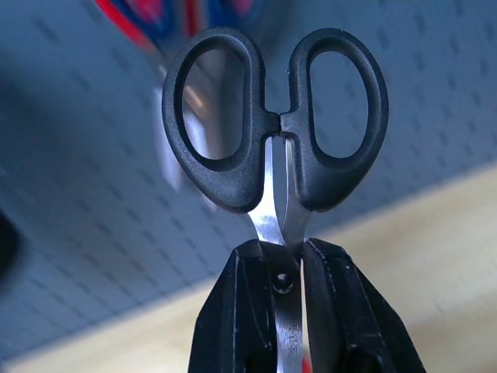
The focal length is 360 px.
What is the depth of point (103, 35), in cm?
17.7
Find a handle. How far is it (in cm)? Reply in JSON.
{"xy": [325, 178], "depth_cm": 9.0}
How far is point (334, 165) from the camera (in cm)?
9.1
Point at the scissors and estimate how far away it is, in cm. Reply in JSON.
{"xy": [237, 182], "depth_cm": 9.1}
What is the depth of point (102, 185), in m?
0.242
